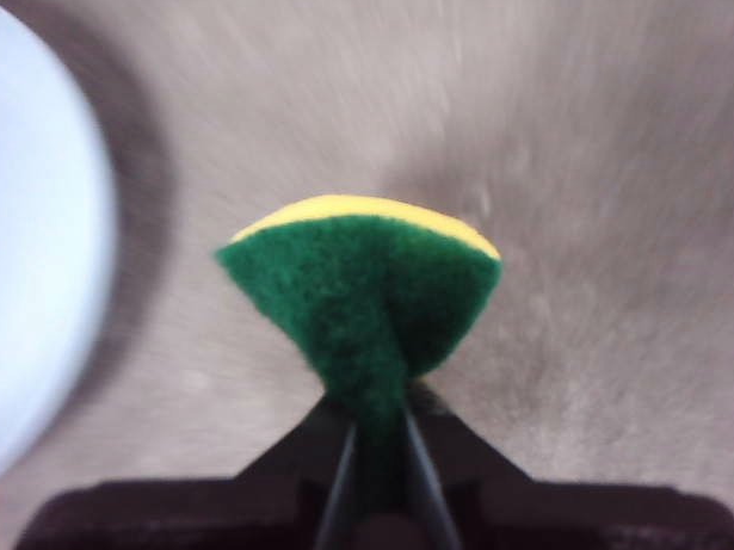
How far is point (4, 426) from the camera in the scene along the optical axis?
17.9 cm

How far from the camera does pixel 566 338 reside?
0.179 m

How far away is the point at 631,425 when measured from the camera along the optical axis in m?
0.176

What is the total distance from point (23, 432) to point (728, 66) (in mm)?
259

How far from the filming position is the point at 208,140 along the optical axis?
0.195 meters

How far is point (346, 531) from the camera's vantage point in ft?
0.301

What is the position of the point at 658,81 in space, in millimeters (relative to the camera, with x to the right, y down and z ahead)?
(99, -66, 182)

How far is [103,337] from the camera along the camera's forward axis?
0.195 metres

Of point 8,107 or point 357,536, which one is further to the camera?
point 8,107

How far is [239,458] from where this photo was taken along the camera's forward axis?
187 millimetres

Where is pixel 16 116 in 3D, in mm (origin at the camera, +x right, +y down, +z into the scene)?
(-124, -56, 193)

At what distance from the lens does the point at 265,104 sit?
7.63 inches

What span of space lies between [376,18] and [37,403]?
171 millimetres

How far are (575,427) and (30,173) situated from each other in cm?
20.7

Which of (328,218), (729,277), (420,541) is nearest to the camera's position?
(420,541)

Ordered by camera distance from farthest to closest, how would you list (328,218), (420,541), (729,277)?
(729,277)
(328,218)
(420,541)

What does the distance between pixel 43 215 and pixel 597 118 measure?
0.195 m

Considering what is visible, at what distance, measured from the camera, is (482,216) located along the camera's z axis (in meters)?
0.184

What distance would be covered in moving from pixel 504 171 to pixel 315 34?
0.275ft

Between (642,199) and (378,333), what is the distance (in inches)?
4.77

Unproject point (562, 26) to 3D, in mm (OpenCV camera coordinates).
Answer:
(68, -87, 187)

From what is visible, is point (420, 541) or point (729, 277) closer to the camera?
point (420, 541)
